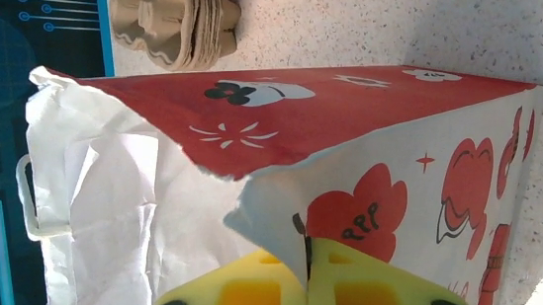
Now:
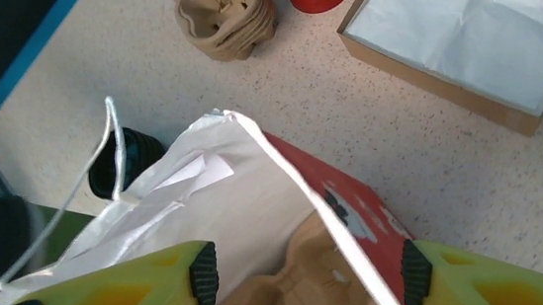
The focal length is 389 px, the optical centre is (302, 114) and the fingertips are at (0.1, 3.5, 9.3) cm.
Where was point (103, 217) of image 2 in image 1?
[52, 264]
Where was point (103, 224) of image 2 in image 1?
[59, 269]
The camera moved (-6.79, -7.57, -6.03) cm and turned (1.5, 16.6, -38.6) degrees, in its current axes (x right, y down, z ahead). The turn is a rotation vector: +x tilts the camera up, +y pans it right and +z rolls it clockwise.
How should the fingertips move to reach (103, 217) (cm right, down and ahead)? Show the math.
Match in image 1: (52, 264)
Lens distortion: small
With the camera's turn undone = (52, 264) rotated by (-1.5, -16.6, 38.6) degrees = (-210, 28)
Disparity in x = -210 - 103 = -313 px
Pixels from centre = -210 - 302 = -512 px
Depth = (focal length × move right - pixels from centre × move ahead) / disparity = (389 × (-6.79) - (-512) × (-6.03)) / (-313) = (-2641.31 - 3087.36) / (-313) = -5728.67 / (-313) = 18.3 cm
Right of the camera = (x - centre x) × depth / focal length = (103 - 302) × 18.3 / 389 = -9.4 cm
Down from the camera = (y - centre y) × depth / focal length = (217 - 114) × 18.3 / 389 = 4.8 cm
Offset = (right, down, depth) - fingertips = (-9.4, 4.8, 18.3) - (0.1, 3.5, 9.3) = (-9.5, 1.3, 9.0) cm
Between the fingers? no
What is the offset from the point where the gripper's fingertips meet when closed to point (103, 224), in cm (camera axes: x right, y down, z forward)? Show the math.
Match in image 1: (59, 269)
Lens distortion: small
With the camera's turn undone = (59, 269) rotated by (-1.5, -16.6, 38.6) degrees = (-205, 40)
Disparity in x = -205 - 103 = -308 px
Pixels from centre = -205 - 302 = -507 px
Depth = (focal length × move right - pixels from centre × move ahead) / disparity = (389 × (-6.79) - (-507) × (-6.03)) / (-308) = (-2641.31 - 3057.21) / (-308) = -5698.52 / (-308) = 18.5 cm
Right of the camera ≈ -9.6 cm
Down from the camera ≈ 5.3 cm
Offset = (right, down, depth) - fingertips = (-9.6, 5.3, 18.5) - (0.1, 3.5, 9.3) = (-9.7, 1.8, 9.2) cm
Between the fingers? no
